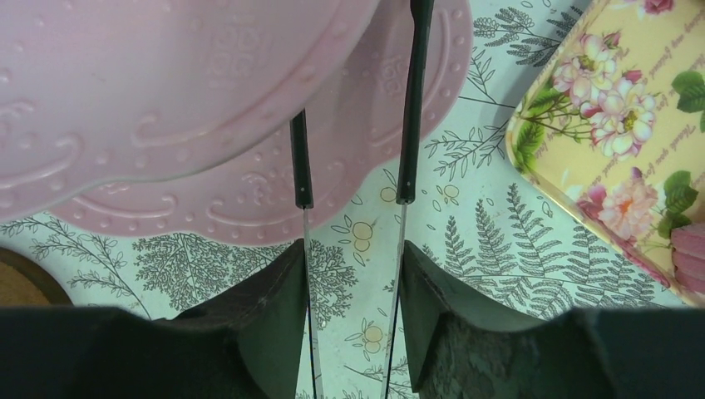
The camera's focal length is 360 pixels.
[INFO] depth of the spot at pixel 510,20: 182 millimeters.
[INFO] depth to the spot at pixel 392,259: 198 millimeters.
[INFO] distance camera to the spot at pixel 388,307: 201 millimeters.
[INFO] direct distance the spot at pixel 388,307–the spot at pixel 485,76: 134 millimeters.
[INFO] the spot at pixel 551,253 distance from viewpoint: 199 millimeters.
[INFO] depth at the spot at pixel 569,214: 197 millimeters.
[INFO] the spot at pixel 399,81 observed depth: 176 millimeters.
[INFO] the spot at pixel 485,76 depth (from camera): 186 millimeters.
